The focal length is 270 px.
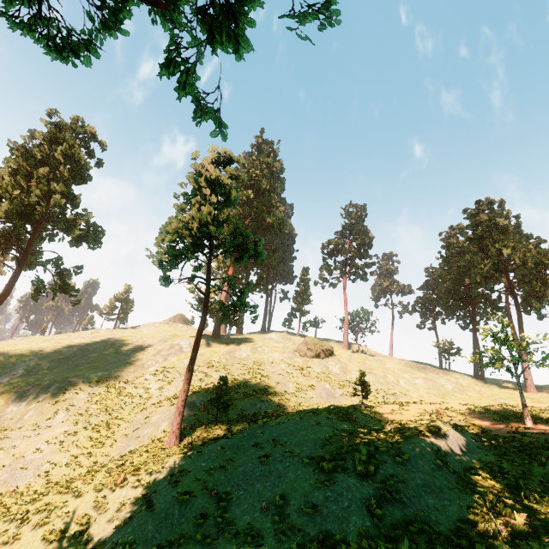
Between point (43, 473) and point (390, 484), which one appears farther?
point (43, 473)

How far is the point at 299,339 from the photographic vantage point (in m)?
52.8

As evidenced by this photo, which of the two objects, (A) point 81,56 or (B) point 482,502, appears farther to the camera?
(B) point 482,502

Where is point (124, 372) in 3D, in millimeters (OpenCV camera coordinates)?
(-18609, 12210, 34125)

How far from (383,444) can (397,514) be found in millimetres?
3050

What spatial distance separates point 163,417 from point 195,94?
24522mm

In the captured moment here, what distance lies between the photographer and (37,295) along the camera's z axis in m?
31.5

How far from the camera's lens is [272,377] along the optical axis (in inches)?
1324

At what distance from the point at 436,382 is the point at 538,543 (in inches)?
1494

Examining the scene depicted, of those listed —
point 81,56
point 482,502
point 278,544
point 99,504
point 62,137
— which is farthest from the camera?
point 62,137

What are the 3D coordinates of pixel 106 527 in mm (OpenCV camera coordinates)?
(-7527, 11339, 12320)

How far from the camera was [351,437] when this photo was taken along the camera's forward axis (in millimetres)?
13570

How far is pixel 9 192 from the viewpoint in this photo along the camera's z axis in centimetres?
2894

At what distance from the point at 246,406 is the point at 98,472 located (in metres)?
12.3

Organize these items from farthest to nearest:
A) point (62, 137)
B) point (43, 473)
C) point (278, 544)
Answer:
point (62, 137) > point (43, 473) > point (278, 544)

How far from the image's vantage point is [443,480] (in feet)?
32.9

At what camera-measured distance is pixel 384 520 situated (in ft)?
28.5

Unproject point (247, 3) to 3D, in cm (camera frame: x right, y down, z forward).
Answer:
(-44, -441, 448)

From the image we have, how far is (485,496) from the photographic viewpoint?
9438 mm

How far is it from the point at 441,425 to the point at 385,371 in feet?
93.9

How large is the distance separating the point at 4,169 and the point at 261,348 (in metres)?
38.1

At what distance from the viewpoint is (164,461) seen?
1565 cm
